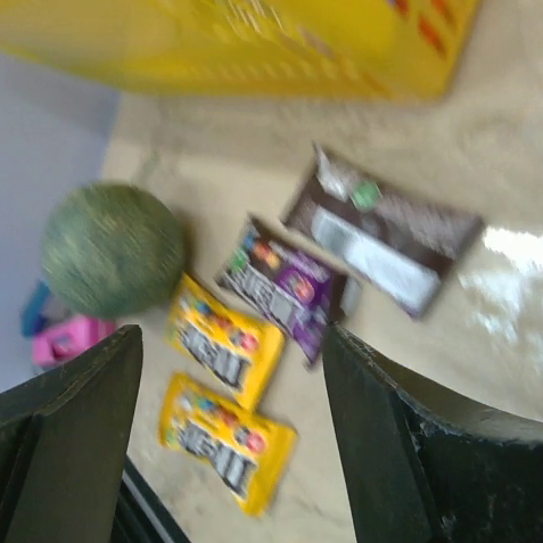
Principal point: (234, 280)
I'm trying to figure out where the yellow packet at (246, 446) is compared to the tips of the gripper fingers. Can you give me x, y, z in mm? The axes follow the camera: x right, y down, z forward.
9, 94, 152
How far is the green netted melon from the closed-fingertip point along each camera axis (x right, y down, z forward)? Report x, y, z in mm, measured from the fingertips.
-89, -34, 186
